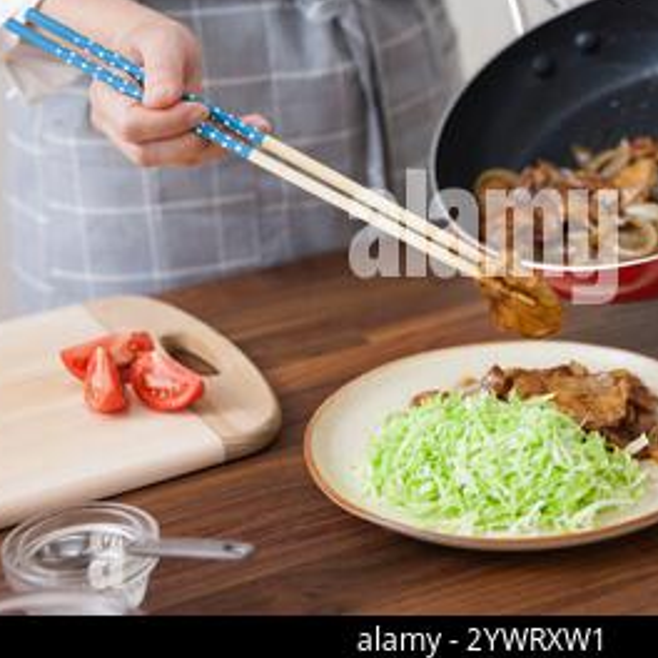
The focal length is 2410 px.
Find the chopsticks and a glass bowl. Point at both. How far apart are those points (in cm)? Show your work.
Chopsticks: pixel (260, 148), depth ≈ 137.3 cm
Glass bowl: pixel (95, 544), depth ≈ 123.5 cm
Difference across the image ≈ 22.2 cm
Depth difference = 137.3 - 123.5 = 13.8 cm
Distance = √(difference across the image² + depth difference²) = √(22.2² + 13.8²) = 26.1 cm
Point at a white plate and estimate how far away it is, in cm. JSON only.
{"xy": [459, 362], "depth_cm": 141.4}
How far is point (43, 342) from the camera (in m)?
1.453
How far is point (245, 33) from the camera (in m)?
1.636
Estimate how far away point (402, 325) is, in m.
1.498
